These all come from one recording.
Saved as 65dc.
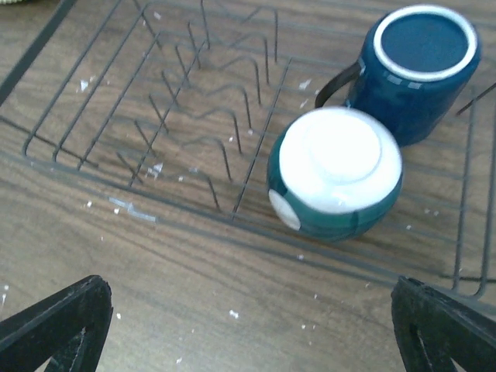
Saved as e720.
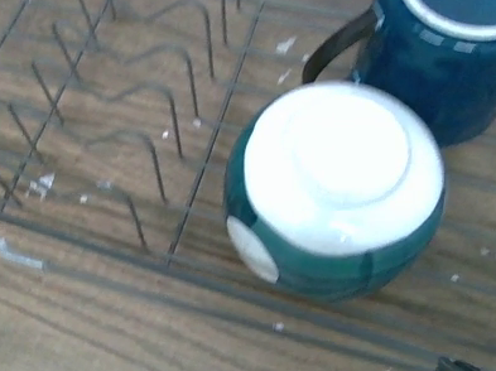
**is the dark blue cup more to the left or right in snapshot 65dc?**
right

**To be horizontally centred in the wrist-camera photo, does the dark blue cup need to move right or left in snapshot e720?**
left

